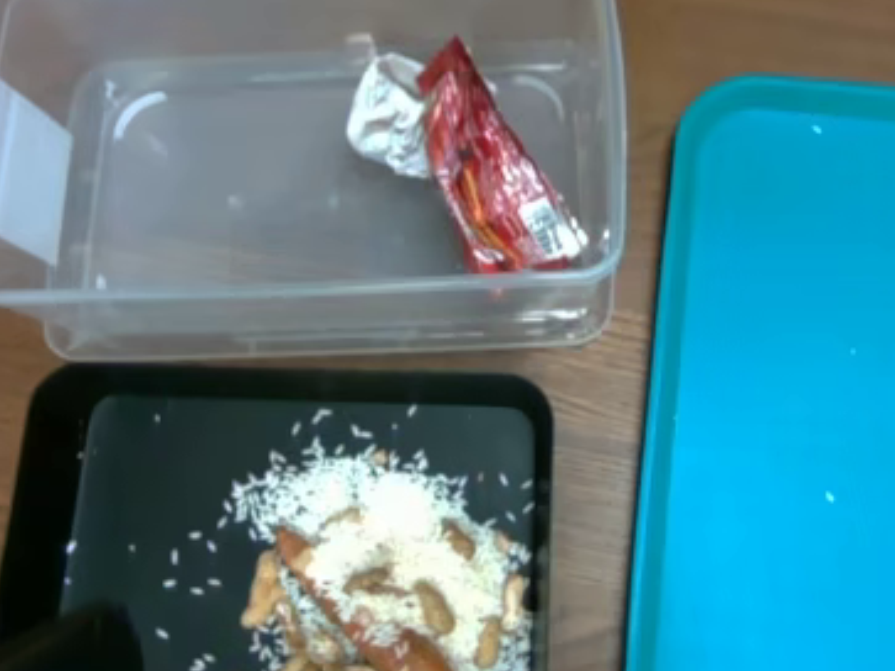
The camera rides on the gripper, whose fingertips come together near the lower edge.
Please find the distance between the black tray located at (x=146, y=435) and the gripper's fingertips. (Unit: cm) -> 40.2 cm
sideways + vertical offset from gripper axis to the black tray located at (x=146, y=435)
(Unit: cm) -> 20.9 cm to the left; 15.7 cm down
